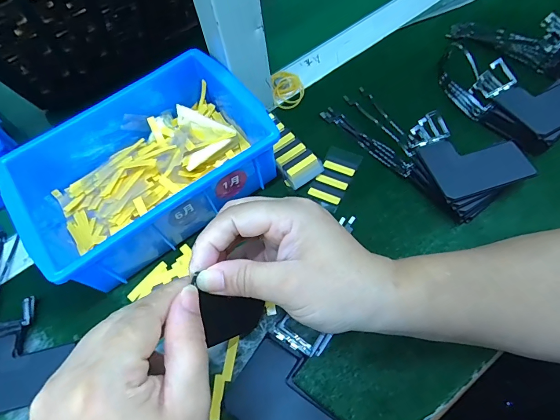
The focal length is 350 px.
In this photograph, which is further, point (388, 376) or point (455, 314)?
point (388, 376)

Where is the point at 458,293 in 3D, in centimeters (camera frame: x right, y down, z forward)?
(9.9, 4.6, 19.1)

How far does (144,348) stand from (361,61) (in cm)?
37.5

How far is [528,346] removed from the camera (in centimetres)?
20.9

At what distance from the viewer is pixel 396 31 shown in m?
0.424

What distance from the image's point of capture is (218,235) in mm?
192

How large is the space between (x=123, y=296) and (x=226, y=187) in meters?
0.124

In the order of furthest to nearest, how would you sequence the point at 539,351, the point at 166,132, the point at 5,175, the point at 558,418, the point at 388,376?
the point at 558,418
the point at 166,132
the point at 5,175
the point at 388,376
the point at 539,351

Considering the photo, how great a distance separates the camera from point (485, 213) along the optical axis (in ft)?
0.954

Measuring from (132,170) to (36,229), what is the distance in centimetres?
9.1

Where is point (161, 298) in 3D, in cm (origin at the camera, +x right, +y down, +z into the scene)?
(-5.8, 4.4, 17.2)

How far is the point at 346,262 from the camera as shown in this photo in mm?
180

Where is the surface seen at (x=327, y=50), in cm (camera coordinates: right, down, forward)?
(5.6, -18.5, 41.9)

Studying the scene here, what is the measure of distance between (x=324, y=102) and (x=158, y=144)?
0.572 ft

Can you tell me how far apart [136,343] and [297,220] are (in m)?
0.095

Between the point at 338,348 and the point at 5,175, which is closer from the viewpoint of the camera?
the point at 338,348

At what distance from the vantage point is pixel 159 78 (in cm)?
33.1

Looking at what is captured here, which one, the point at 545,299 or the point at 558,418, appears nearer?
the point at 545,299

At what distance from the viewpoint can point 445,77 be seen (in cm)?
35.4

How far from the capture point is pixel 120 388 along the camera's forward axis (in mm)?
135

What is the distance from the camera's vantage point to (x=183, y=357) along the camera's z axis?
0.157m

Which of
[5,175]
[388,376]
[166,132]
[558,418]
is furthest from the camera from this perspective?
[558,418]
